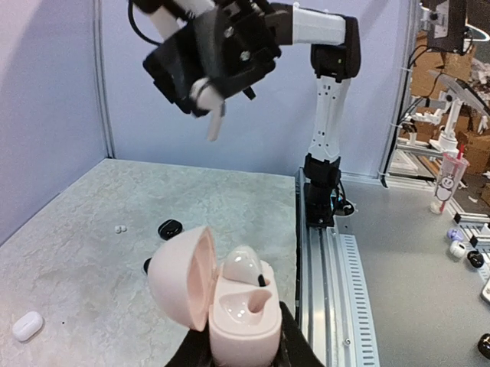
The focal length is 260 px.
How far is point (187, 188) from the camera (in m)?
0.734
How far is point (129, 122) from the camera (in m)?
0.896
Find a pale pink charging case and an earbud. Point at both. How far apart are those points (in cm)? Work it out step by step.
Pale pink charging case: pixel (189, 288), depth ≈ 6.6 cm
Earbud: pixel (242, 267), depth ≈ 8.3 cm
Difference across the image ≈ 1.4 cm
Depth difference = 8.3 - 6.6 = 1.7 cm
Straight-line distance = √(difference across the image² + depth difference²) = √(1.4² + 1.7²) = 2.2 cm
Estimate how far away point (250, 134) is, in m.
0.841
